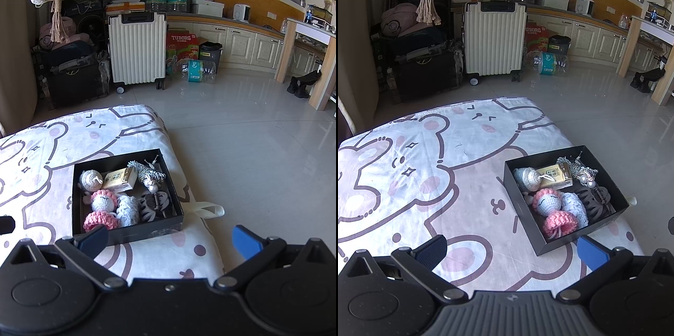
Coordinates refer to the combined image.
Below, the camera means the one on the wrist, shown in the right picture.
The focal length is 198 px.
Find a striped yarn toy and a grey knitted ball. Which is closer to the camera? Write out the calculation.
Striped yarn toy: at (581, 169), depth: about 41.4 cm
Grey knitted ball: at (525, 179), depth: about 36.1 cm
Depths: 36.1 < 41.4
Answer: grey knitted ball
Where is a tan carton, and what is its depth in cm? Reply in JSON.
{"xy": [556, 176], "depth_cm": 39.2}
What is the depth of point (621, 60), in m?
1.54
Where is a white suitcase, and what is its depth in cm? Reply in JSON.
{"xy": [492, 38], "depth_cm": 87.2}
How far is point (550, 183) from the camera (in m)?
0.39
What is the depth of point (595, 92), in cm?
120.2
